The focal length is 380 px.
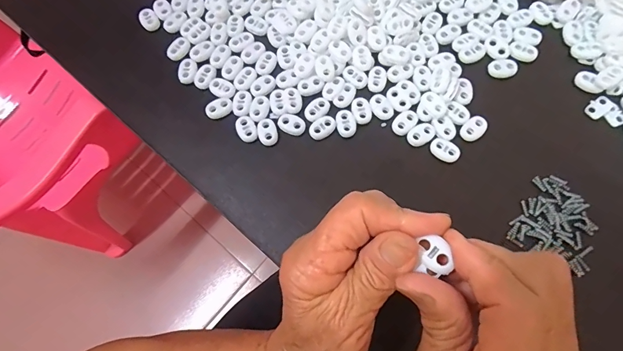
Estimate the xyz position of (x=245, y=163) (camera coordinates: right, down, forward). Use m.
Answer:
(-0.053, -0.010, 0.299)

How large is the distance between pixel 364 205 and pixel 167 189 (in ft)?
3.40

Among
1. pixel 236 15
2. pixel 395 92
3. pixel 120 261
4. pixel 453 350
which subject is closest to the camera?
pixel 453 350

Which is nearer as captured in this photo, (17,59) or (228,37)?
(228,37)

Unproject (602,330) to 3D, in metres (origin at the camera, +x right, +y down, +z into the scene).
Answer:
(0.285, 0.152, 0.369)

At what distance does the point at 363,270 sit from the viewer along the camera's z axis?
0.592ft

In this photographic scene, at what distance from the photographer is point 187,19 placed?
33.6cm

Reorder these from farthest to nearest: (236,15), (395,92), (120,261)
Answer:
(120,261)
(236,15)
(395,92)

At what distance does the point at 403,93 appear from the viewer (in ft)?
0.99

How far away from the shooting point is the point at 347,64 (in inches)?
12.32

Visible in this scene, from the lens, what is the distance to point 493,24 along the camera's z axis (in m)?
0.32

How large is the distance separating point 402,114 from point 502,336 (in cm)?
19.1

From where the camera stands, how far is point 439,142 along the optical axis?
290 mm

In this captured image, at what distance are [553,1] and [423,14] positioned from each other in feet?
0.36

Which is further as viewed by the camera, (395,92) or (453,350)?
(395,92)

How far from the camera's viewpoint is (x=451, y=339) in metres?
0.17

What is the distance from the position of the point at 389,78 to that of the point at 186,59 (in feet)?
0.57

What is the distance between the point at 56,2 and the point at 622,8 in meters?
0.56

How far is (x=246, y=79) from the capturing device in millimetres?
314

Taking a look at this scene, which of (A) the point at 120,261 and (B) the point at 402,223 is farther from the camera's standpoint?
(A) the point at 120,261

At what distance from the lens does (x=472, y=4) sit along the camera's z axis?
0.33 m

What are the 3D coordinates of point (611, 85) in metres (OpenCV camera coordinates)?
(0.233, -0.070, 0.292)

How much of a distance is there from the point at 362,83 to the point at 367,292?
0.612ft
